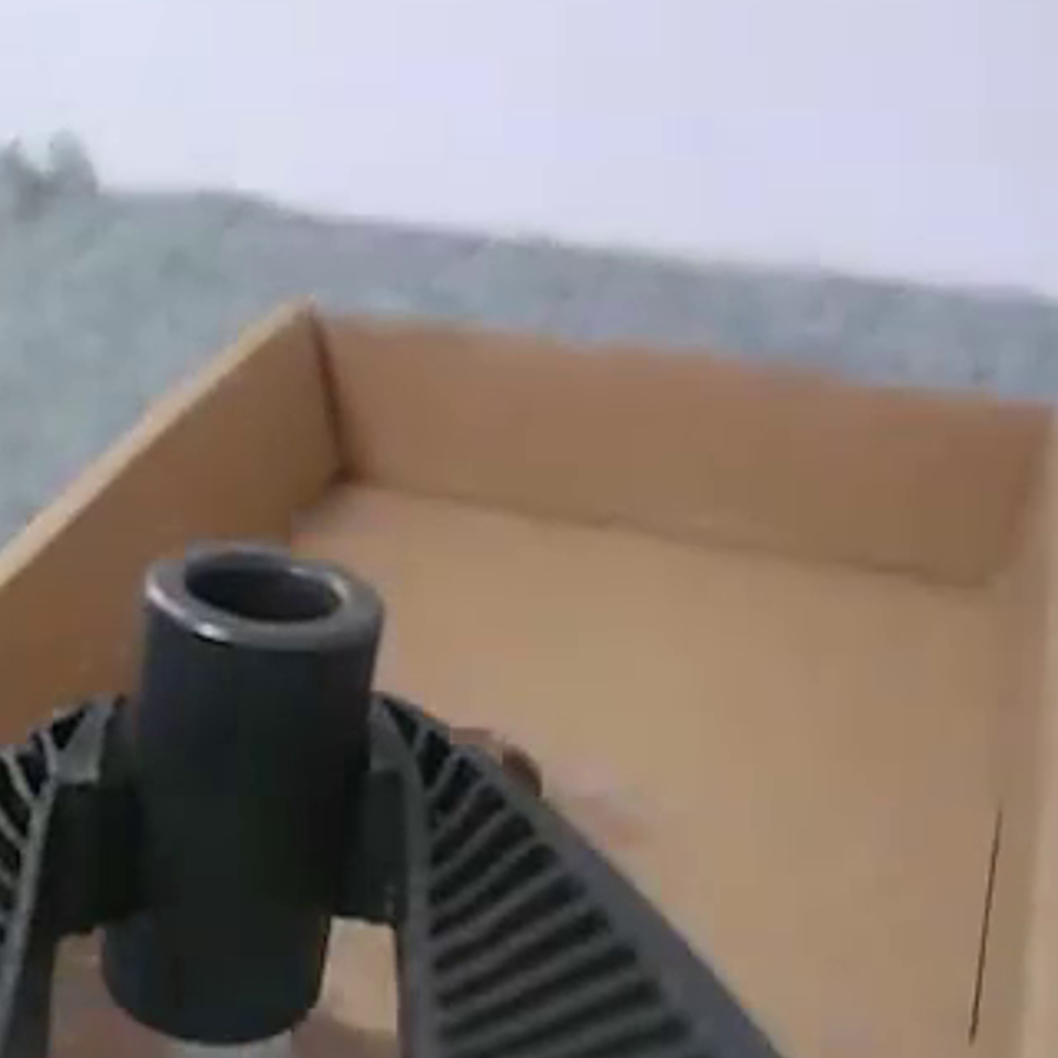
The true length of the dark sleeve at [236, 841], not its pixel size, is 3.8 cm.
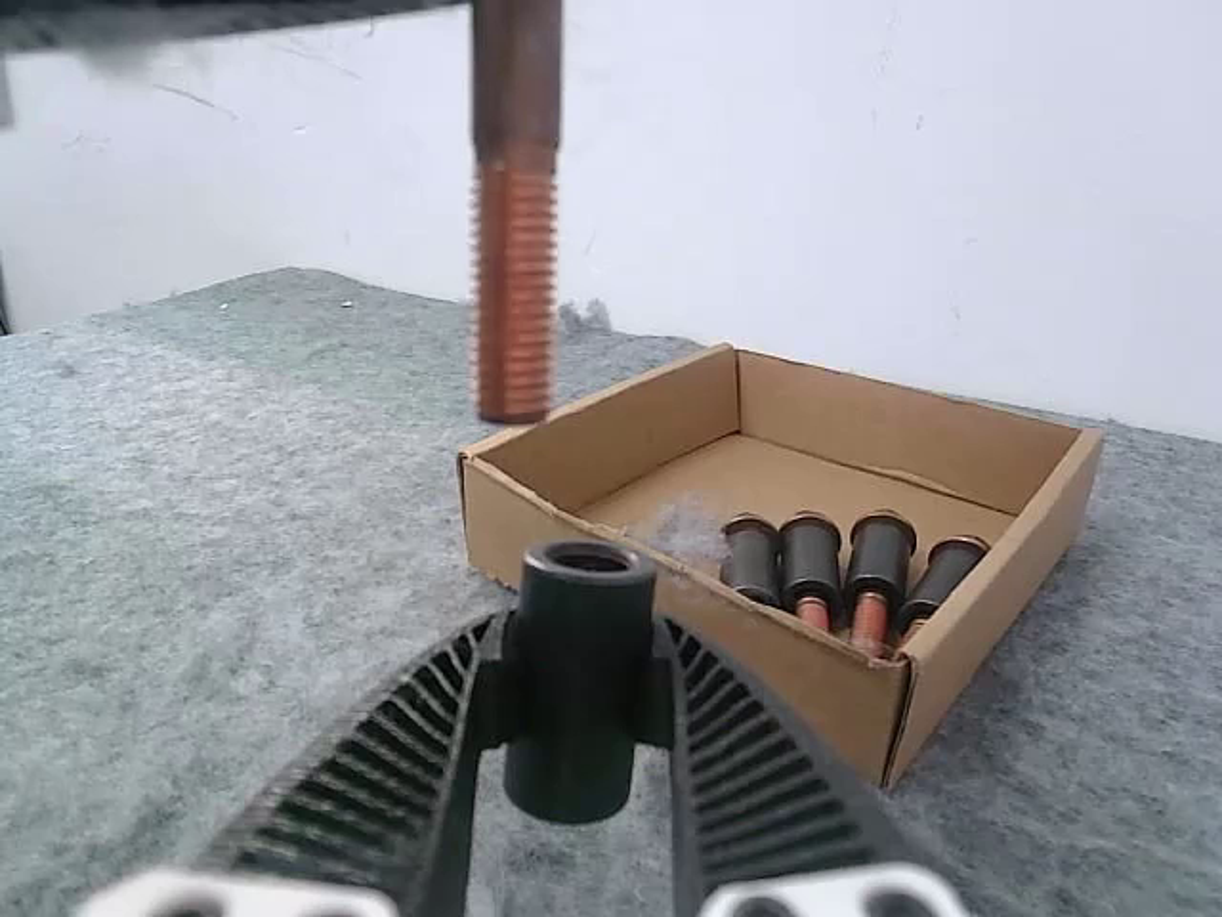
The true length of the black sleeve at [575, 734], not its pixel size, is 3.9 cm.
